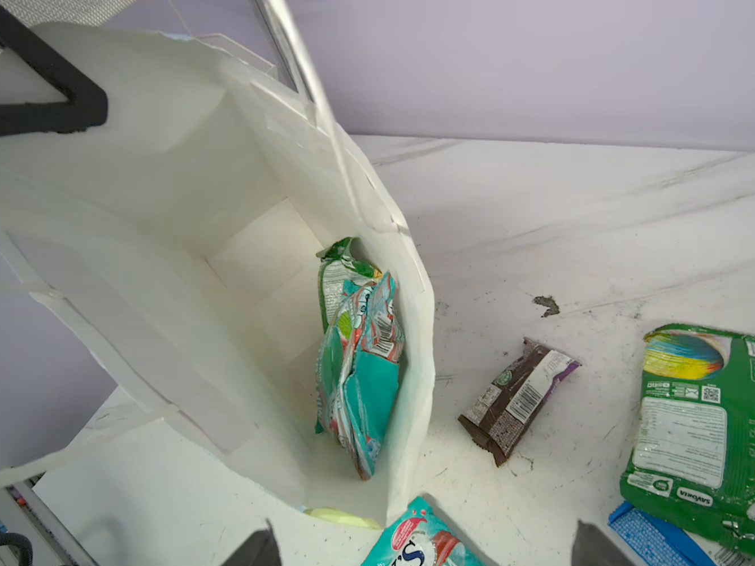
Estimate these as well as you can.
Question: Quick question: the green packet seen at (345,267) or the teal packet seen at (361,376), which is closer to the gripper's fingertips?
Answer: teal packet

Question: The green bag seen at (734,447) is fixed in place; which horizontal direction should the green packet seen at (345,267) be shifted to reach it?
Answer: right

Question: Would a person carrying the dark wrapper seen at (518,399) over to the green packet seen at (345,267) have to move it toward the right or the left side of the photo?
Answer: left

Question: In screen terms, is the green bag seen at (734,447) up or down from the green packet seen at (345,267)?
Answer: down

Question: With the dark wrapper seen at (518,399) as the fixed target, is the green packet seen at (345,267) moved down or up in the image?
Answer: down

